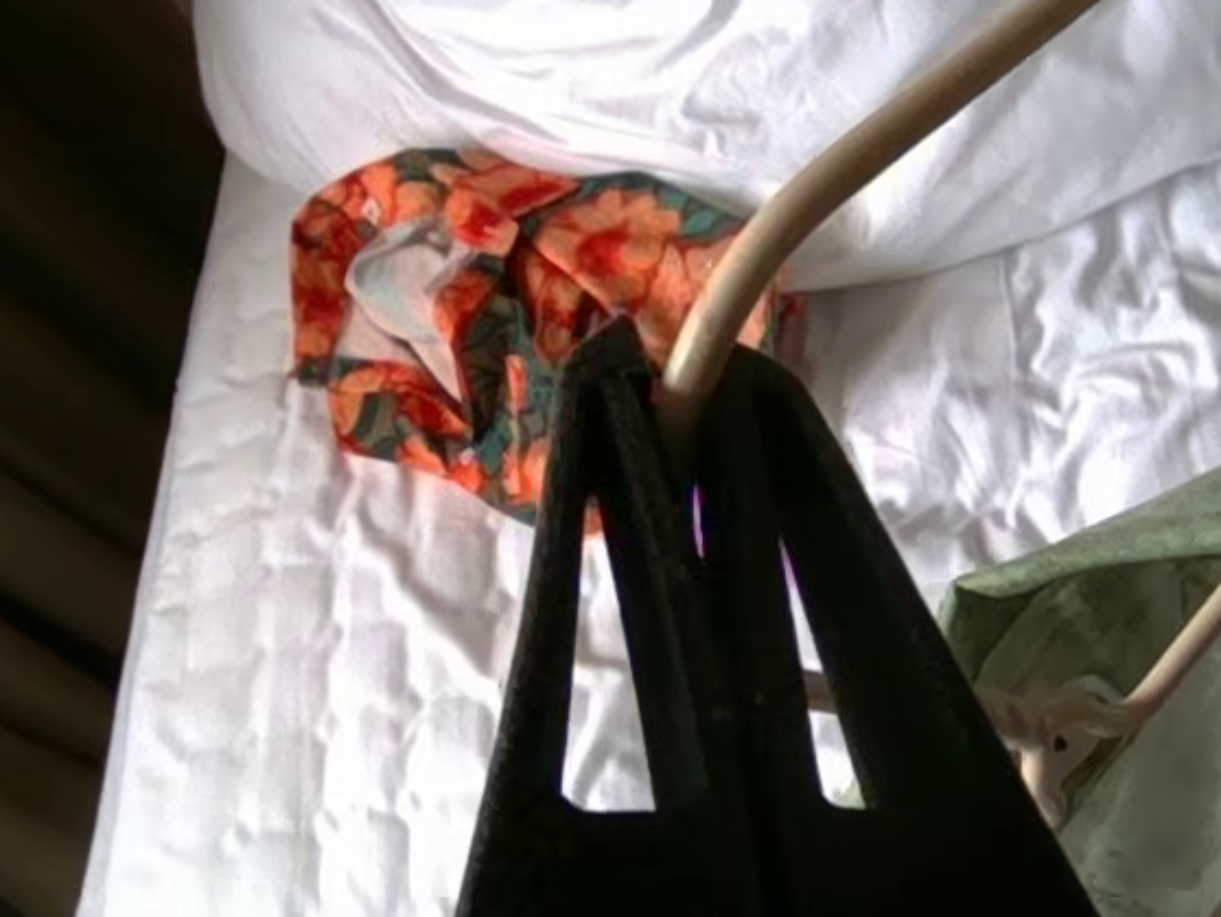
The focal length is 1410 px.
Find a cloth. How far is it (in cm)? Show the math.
Pixel: (469, 257)
Endpoints: (417, 468), (538, 172)
Size in pixels = sqrt((538 - 417)**2 + (468 - 172)**2) = 320 px
Actual size ~ 22.4 cm
Depth = focal length * actual size / size in pixels = 1410 * 22.4 / 320 = 98.7 cm
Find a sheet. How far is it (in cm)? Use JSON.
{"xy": [1042, 377], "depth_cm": 82.3}
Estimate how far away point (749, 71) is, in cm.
84.8
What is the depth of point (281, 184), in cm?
127.5
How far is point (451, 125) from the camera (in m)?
1.025
